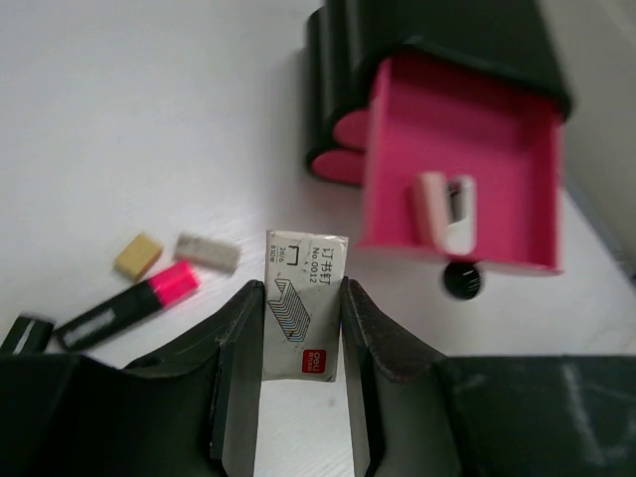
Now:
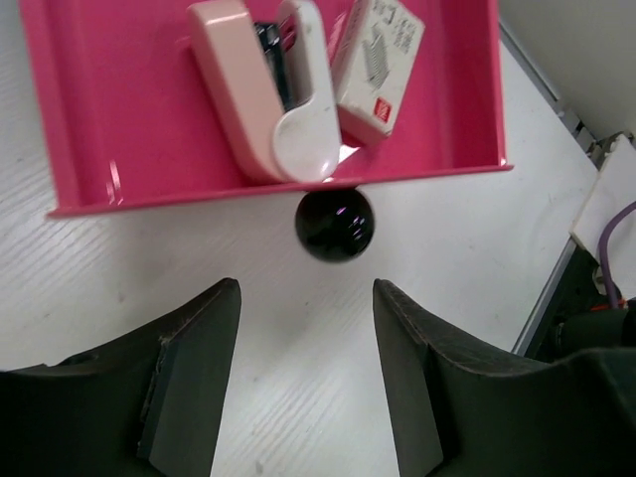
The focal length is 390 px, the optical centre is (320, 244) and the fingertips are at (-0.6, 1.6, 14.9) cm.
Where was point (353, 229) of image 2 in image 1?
[469, 284]
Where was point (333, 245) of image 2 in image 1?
[458, 288]
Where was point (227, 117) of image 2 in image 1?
[422, 220]
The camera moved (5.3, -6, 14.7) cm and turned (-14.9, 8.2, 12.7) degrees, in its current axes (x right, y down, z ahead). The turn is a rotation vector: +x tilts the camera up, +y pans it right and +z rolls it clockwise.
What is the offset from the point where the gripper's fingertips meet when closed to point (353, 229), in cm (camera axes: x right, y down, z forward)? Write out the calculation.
In image 1: (469, 284)
Lens distortion: small
Without the rotation = (469, 284) rotated by (14.9, -8.2, -12.7) degrees = (404, 156)
Disparity in y = 156 - 229 = -73 px
Pixels from centre = 156 - 244 = -88 px
Depth = (focal length * move down - pixels from centre * move ahead) / disparity = (390 * (-6) - (-88) * 14.7) / (-73) = (-2340 - (-1293.6)) / (-73) = -1046.4 / (-73) = 14.3 cm
Right of the camera = (x - centre x) * depth / focal length = (353 - 320) * 14.3 / 390 = 1.2 cm
Down from the camera = (y - centre y) * depth / focal length = (229 - 244) * 14.3 / 390 = -0.6 cm
Offset = (right, down, depth) - fingertips = (1.2, -0.6, 14.3) - (-0.6, 1.6, 14.9) = (1.8, -2.2, -0.6) cm
Would closing now pinch that exact spot? maybe
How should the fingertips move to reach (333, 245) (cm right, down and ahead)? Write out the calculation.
In image 1: (458, 288)
Lens distortion: small
Without the rotation = (458, 288) rotated by (14.9, -8.2, -12.7) degrees = (394, 162)
Disparity in y = 162 - 245 = -83 px
Pixels from centre = 162 - 244 = -82 px
Depth = (focal length * move down - pixels from centre * move ahead) / disparity = (390 * (-6) - (-82) * 14.7) / (-83) = (-2340 - (-1205.4)) / (-83) = -1134.6 / (-83) = 13.7 cm
Right of the camera = (x - centre x) * depth / focal length = (333 - 320) * 13.7 / 390 = 0.5 cm
Down from the camera = (y - centre y) * depth / focal length = (245 - 244) * 13.7 / 390 = 0.0 cm
Offset = (right, down, depth) - fingertips = (0.5, 0.0, 13.7) - (-0.6, 1.6, 14.9) = (1.1, -1.6, -1.2) cm
Would closing now pinch that exact spot? no
